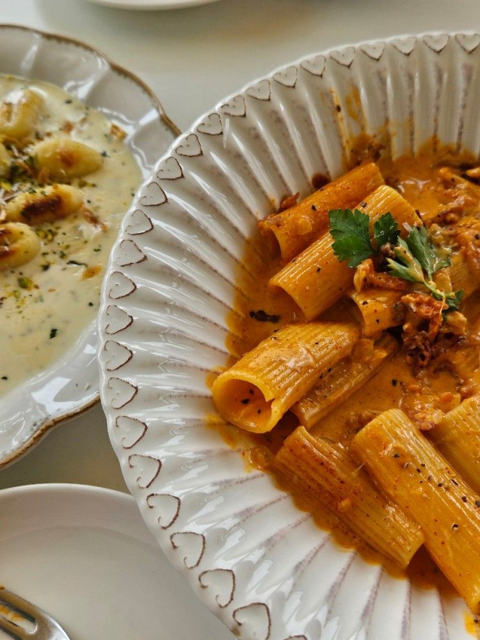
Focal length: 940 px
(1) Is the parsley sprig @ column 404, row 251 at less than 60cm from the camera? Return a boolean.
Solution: true
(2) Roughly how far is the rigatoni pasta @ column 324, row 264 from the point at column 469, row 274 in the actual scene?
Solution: 48mm
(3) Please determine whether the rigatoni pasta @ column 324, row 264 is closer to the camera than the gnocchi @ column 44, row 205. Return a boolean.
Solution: true
